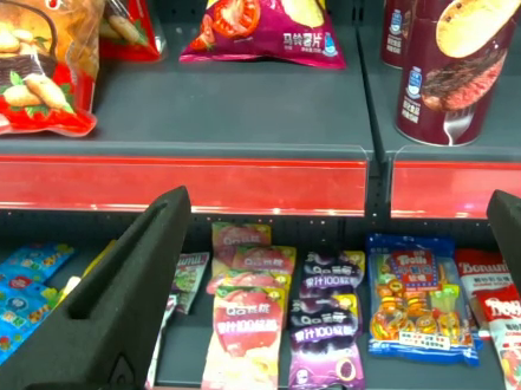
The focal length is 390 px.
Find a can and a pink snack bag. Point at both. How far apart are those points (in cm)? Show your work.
Can: pixel (461, 28), depth ≈ 23.2 cm
Pink snack bag: pixel (251, 28), depth ≈ 36.7 cm
Offset across the image ≈ 16.1 cm
Depth offset = 36.7 - 23.2 = 13.5 cm
Total distance = √(offset across the image² + depth offset²) = √(16.1² + 13.5²) = 21.0 cm
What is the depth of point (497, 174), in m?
0.271
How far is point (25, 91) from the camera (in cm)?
28.6
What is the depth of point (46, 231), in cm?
78.6
